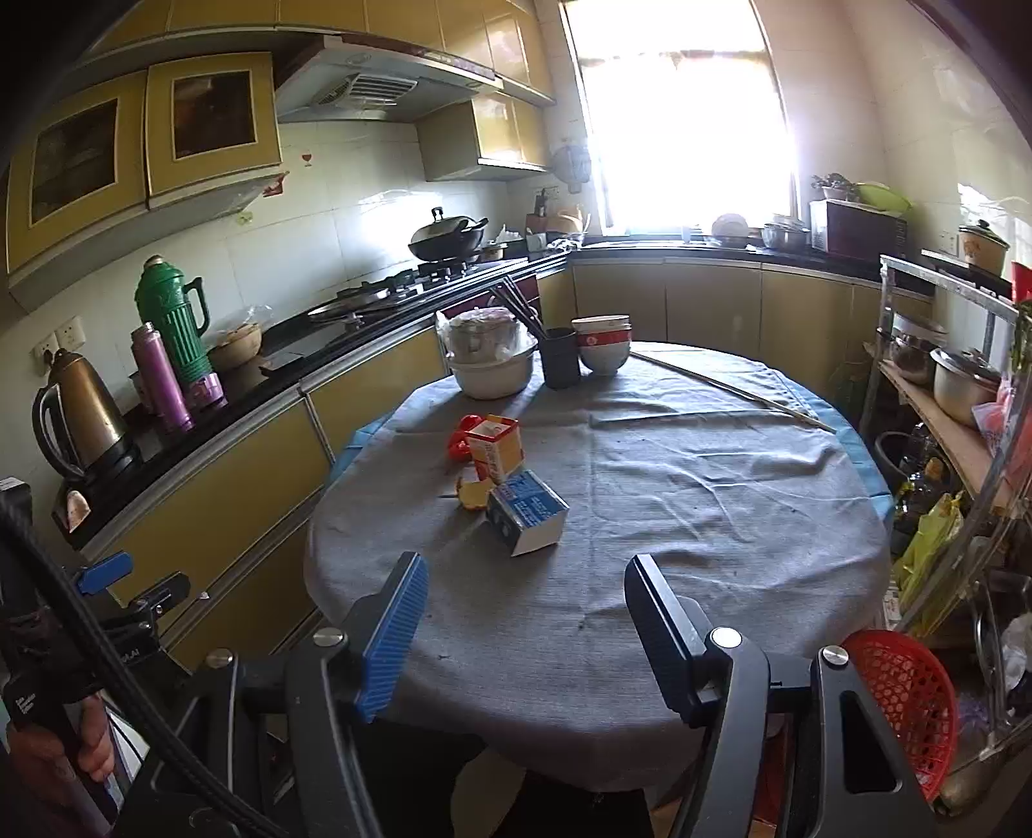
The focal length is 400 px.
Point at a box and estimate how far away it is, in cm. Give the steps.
Position in the image: (524, 510)
Edge pixels: (499, 533), (556, 494)
Size in the image = √((556 - 499)² + (533 - 494)²) = 69 px
Real size ≈ 7.4 cm
Distance from the camera = focal length · real size / size in the image = 400 · 7.4 / 69 = 42.9 cm
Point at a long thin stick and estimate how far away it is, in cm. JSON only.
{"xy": [722, 385], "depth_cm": 66.3}
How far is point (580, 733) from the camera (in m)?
0.243
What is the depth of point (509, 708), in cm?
26.8
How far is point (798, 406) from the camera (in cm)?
56.1
